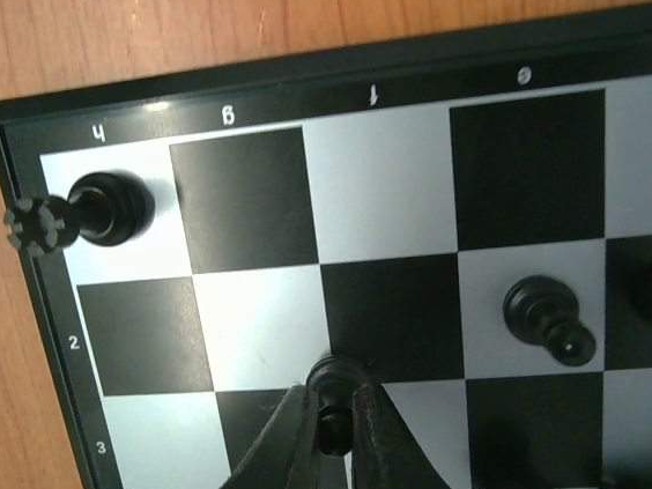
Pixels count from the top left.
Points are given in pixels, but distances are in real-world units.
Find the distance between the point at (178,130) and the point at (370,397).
0.071 metres
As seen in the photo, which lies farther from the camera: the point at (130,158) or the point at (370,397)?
The point at (130,158)
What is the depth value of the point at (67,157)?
0.108 metres
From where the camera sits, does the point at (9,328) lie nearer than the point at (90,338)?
No
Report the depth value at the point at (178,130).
0.103 metres
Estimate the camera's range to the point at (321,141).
0.100 metres
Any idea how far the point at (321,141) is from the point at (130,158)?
0.045 metres
